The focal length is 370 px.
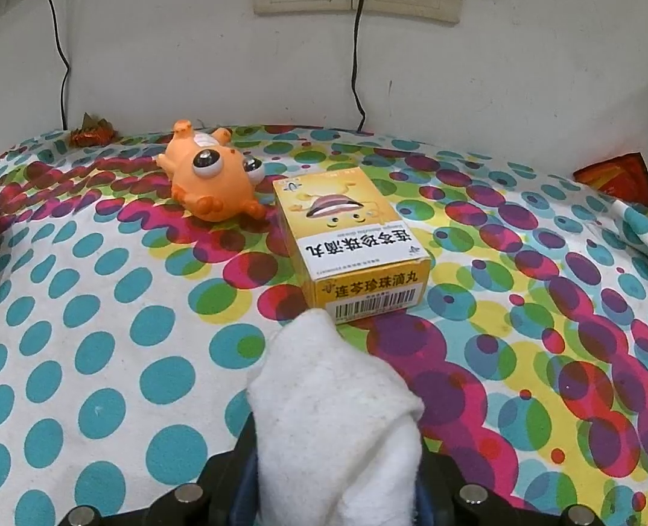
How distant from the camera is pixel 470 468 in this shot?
10.9 cm

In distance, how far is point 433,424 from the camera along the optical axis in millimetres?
123

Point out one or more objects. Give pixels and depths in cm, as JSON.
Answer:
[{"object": "yellow medicine box", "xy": [355, 243], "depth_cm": 15.5}, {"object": "white sock roll", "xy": [336, 438], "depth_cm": 7.8}, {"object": "orange toy", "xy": [210, 173], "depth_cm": 19.2}]

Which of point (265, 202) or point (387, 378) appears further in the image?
point (265, 202)

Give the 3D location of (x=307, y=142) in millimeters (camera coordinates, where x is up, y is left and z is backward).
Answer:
(105, 14, -311)

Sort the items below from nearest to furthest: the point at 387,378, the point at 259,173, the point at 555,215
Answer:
the point at 387,378
the point at 259,173
the point at 555,215

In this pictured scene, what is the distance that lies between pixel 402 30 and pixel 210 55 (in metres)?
0.18

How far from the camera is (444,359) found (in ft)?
0.48

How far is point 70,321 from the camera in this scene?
165mm

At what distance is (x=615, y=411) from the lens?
11.9cm

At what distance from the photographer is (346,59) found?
0.945 feet

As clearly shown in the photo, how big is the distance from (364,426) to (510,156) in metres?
0.31

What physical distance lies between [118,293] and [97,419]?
3.00 inches

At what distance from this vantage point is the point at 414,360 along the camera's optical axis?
146 mm

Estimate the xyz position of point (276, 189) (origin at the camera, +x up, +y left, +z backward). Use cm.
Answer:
(3.9, 2.5, -19.3)

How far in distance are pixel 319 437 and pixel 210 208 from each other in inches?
5.74

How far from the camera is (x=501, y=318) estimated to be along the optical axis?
16.2 centimetres

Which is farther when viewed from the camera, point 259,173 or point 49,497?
point 259,173
